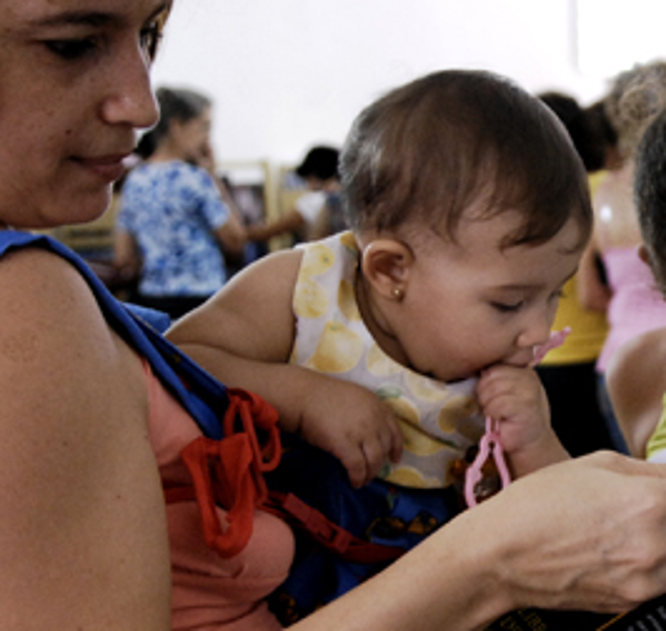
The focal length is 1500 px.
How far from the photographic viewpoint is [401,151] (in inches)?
52.1

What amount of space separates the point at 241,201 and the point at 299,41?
46.0 inches

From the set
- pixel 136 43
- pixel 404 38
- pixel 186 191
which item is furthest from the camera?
pixel 404 38

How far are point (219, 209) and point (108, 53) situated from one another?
457cm

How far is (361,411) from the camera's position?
1265mm

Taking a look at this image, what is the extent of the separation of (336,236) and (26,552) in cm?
68

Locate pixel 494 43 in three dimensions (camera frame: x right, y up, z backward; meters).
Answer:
(1.16, 1.94, -10.87)

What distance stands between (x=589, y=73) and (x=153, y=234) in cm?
745

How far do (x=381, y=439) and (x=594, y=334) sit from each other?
3.21 meters

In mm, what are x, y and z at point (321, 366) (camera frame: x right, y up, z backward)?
(-10, -47, -1368)

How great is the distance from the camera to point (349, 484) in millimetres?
1271

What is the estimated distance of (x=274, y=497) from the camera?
45.0 inches

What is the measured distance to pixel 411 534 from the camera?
129 centimetres

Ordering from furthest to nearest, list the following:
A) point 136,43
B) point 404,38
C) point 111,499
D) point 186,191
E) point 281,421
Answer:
point 404,38
point 186,191
point 281,421
point 136,43
point 111,499

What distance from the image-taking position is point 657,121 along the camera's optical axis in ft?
5.00

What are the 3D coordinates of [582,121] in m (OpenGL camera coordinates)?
(0.70, 0.55, -4.24)

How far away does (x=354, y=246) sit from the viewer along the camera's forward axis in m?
1.43

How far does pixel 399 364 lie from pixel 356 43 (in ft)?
26.8

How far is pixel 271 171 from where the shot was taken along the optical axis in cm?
850

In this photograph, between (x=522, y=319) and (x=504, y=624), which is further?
(x=522, y=319)

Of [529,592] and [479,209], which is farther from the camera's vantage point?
[479,209]

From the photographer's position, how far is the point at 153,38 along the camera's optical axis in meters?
1.15

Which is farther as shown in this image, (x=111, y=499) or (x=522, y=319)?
(x=522, y=319)
